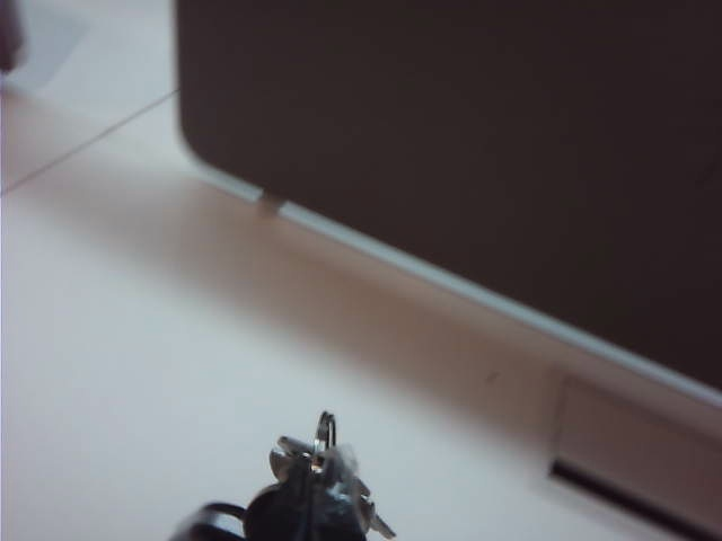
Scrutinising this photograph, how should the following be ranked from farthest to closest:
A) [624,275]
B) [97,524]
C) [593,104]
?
[624,275]
[593,104]
[97,524]

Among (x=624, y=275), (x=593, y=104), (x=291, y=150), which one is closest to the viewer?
(x=593, y=104)

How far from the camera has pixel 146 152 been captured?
1.758ft

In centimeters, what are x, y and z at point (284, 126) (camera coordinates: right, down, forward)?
(-6.9, -11.9, 43.1)

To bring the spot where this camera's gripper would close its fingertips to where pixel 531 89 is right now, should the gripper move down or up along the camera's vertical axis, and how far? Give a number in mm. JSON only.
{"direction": "up", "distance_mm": 155}

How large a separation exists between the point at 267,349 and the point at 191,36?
0.259 meters

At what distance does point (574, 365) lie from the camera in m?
0.449

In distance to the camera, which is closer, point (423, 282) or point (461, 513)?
point (461, 513)

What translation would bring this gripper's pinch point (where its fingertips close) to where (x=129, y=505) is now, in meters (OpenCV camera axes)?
(-0.133, 0.104, 0.210)

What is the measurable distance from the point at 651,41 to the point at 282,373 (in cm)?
32.4

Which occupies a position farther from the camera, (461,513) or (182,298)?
(182,298)

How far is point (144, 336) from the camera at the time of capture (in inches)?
15.22

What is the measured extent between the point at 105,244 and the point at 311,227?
0.183 metres

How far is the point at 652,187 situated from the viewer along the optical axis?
34.8 centimetres

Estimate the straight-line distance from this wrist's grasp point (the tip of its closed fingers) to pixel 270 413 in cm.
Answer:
28.2

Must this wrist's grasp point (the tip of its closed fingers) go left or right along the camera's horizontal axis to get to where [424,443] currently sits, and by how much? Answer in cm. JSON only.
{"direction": "right", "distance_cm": 5.0}

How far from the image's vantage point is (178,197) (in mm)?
499

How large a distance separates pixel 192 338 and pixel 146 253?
10.1cm

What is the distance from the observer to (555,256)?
16.00 inches

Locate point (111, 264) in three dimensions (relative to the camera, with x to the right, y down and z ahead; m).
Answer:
(-0.212, -0.004, 0.427)

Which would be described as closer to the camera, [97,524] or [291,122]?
[97,524]

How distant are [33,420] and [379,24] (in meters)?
0.345

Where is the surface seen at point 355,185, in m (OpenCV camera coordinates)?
(-0.010, -0.072, 0.439)

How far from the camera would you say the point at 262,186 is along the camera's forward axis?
1.591 feet

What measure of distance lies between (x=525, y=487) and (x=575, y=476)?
4.4 cm

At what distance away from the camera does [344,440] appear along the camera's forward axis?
361 millimetres

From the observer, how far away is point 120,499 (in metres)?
0.307
